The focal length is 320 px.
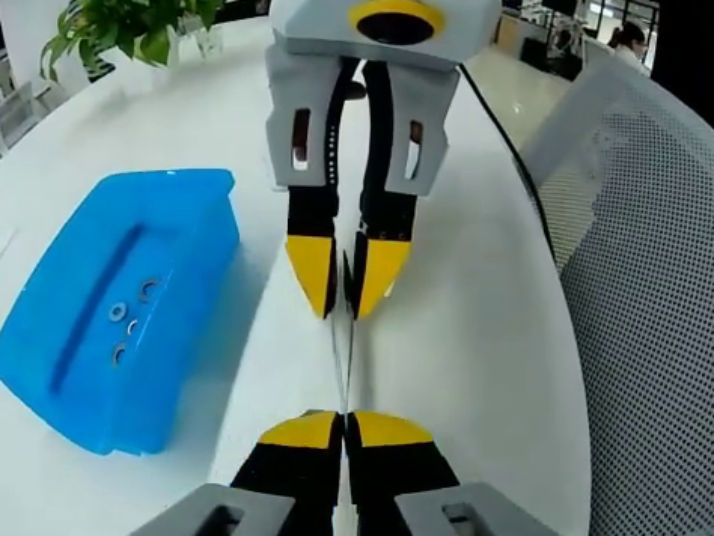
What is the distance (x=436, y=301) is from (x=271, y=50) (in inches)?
6.16

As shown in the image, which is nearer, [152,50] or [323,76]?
[323,76]

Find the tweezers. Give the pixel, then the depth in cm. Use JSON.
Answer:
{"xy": [342, 356], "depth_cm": 16.0}

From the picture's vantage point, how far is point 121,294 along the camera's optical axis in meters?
0.17

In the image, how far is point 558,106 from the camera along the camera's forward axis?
24.0 centimetres

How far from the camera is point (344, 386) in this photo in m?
0.15

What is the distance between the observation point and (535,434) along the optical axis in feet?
0.43

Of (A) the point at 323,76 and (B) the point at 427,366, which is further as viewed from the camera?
(B) the point at 427,366

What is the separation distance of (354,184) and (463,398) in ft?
0.59

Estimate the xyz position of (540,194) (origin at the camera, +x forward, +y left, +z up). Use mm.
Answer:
(277, -185, 73)

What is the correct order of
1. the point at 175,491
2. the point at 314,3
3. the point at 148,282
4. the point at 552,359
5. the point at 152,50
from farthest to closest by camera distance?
the point at 152,50 → the point at 148,282 → the point at 552,359 → the point at 175,491 → the point at 314,3

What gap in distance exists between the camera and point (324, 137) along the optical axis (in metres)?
0.13

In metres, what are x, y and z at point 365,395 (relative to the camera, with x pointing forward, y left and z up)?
(0.147, -0.004, -0.062)

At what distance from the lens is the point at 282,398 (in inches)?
5.68

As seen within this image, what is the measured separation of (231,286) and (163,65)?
0.51 m

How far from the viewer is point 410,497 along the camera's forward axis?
0.05m

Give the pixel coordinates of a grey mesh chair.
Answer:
[698,295]

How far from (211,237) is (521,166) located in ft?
0.96

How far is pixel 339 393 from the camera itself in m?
0.15
